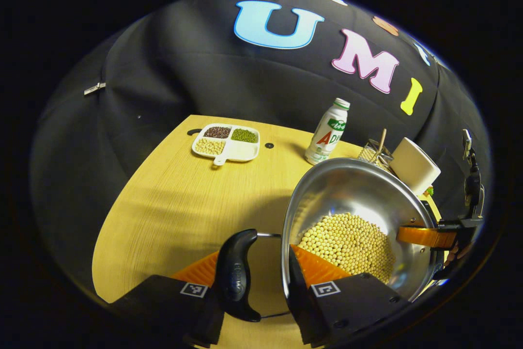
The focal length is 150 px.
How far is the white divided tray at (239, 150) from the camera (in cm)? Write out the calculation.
True size ≈ 16.1 cm
Edges: (193, 142), (259, 147)
Size in pixels = √((259 − 193)² + (147 − 142)²) = 66 px
Depth = focal length × true size / size in pixels = 150 × 16.1 / 66 = 36.6 cm
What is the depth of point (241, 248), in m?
0.099
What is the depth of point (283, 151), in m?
0.417
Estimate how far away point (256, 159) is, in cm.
36.6
